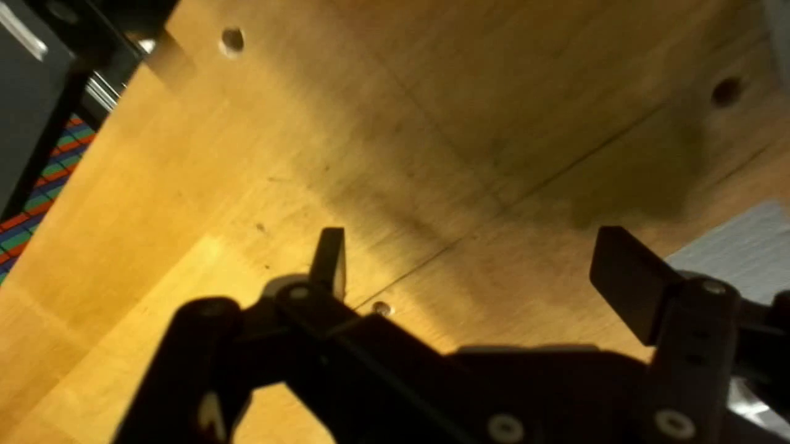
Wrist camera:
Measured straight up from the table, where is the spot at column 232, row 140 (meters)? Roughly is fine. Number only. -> 0.00
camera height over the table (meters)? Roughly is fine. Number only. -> 0.17
